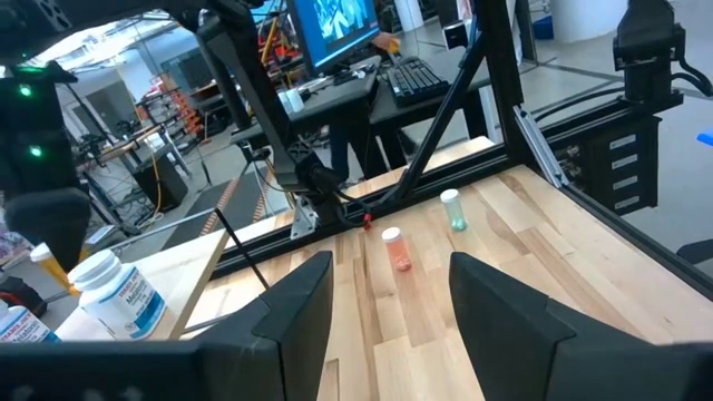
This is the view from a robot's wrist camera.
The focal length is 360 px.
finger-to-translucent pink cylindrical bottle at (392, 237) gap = 38.5 cm
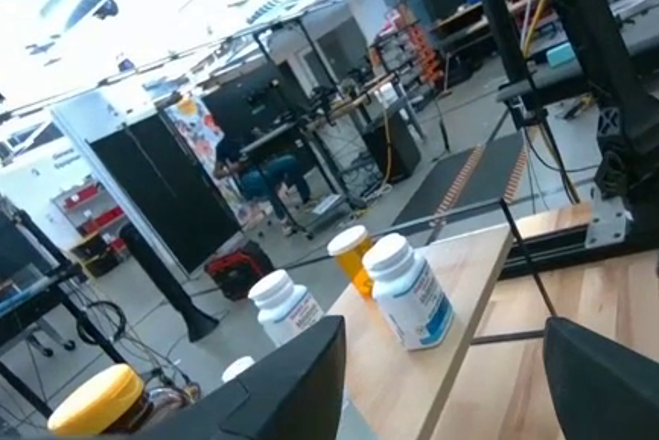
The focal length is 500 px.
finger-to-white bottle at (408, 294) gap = 25.9 cm
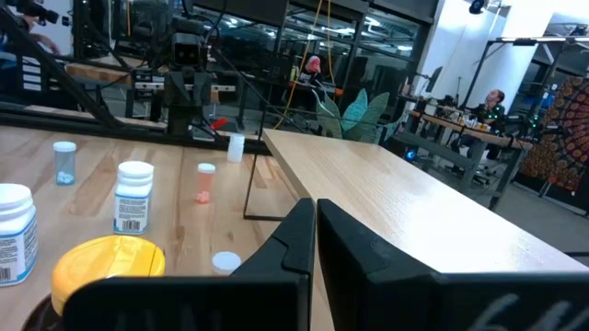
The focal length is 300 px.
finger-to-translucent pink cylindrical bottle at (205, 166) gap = 39.6 cm
